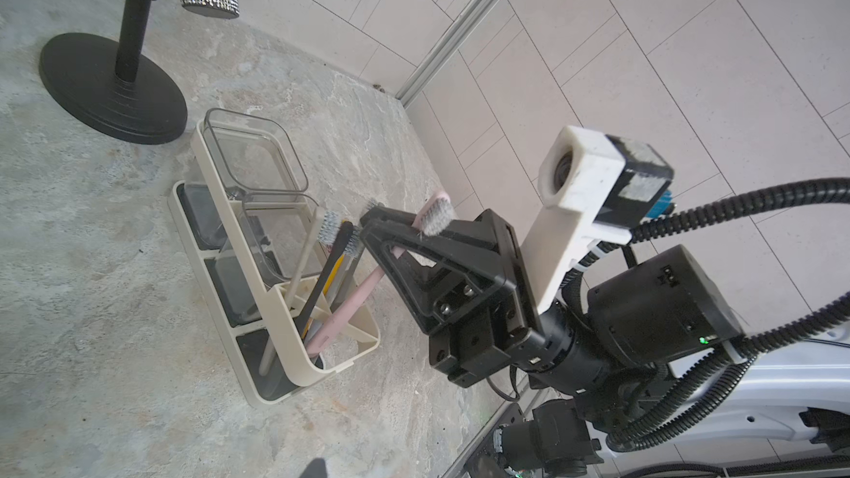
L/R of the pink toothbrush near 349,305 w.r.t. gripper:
left
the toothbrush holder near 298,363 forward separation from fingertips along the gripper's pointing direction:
12.8 centimeters
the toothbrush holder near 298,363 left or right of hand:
left
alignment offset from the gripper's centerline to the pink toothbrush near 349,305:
left by 4.1 centimeters; down by 3.7 centimeters
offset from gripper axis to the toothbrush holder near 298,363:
left by 7.8 centimeters; down by 7.0 centimeters
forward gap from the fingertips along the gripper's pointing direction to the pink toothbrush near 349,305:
15.0 centimeters
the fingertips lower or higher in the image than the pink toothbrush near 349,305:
lower
